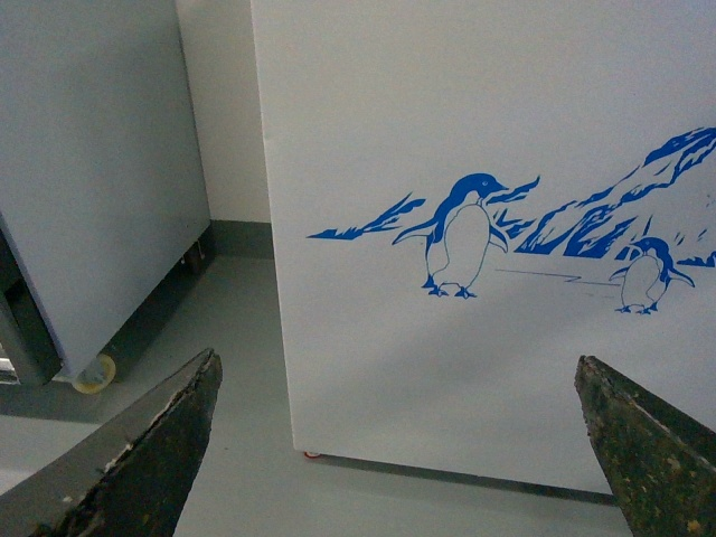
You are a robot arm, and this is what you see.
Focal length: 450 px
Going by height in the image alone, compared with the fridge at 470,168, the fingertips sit lower.
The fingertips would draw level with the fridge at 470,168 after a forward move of 11.2 inches.
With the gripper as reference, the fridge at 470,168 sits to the right.
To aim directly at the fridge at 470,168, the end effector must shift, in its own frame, down.
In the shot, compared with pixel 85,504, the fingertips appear higher.
